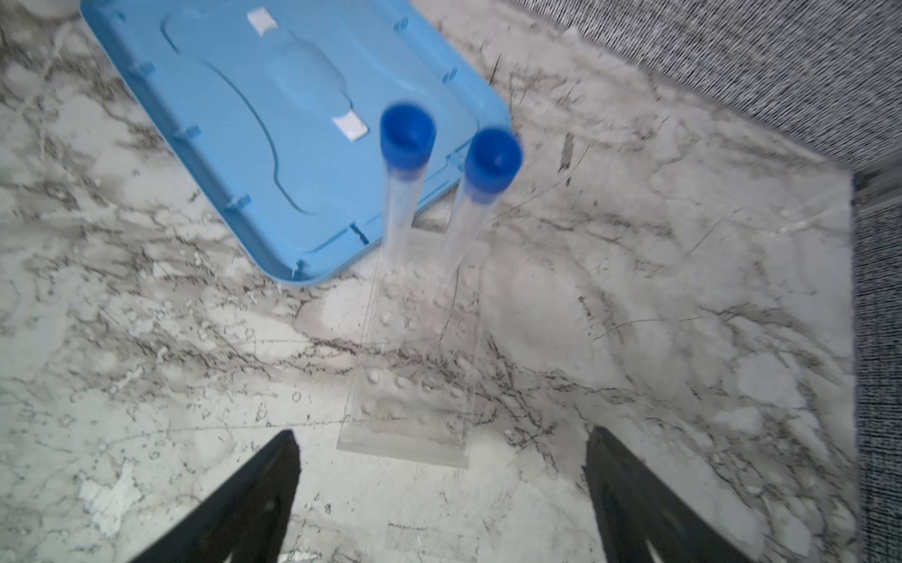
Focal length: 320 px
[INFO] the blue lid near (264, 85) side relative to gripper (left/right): left
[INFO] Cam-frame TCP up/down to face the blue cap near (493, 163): up
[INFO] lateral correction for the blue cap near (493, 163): right
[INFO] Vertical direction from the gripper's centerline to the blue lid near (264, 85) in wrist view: up
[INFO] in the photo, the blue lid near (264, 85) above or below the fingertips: above
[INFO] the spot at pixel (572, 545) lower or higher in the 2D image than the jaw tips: lower
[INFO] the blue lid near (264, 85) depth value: 27.5 cm
